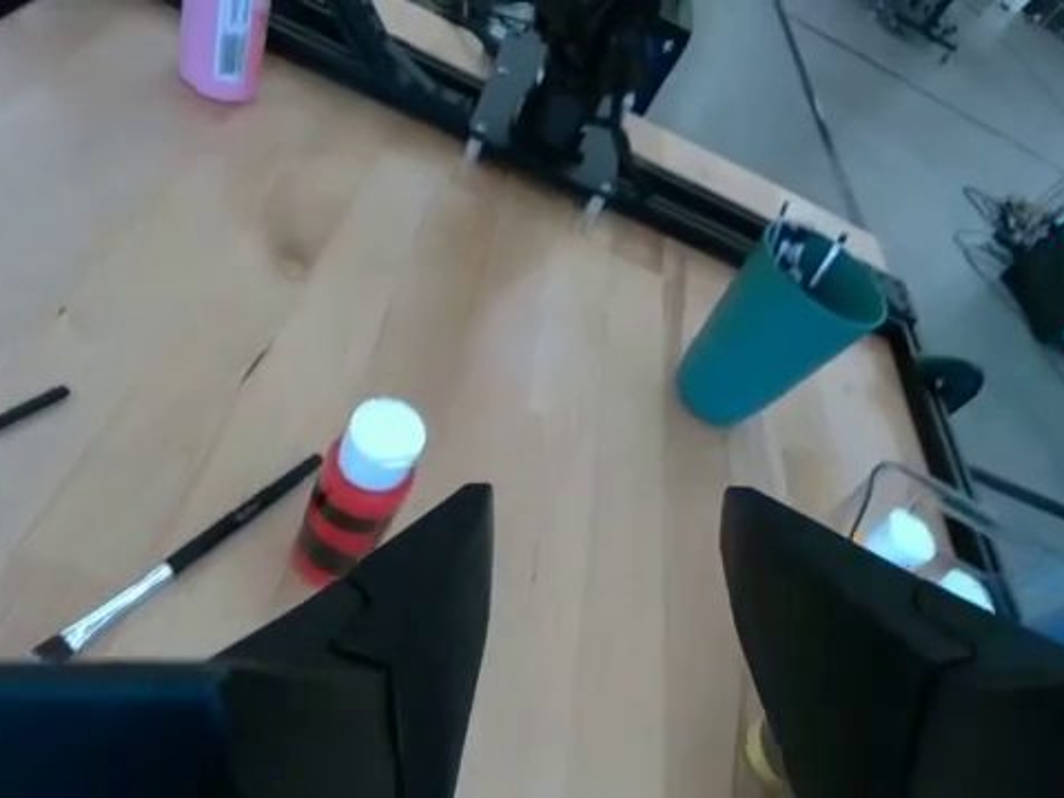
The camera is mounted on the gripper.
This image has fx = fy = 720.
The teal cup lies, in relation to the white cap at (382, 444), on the right side of it in the image.
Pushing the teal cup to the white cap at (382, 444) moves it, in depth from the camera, closer
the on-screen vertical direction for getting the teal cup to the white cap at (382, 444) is down
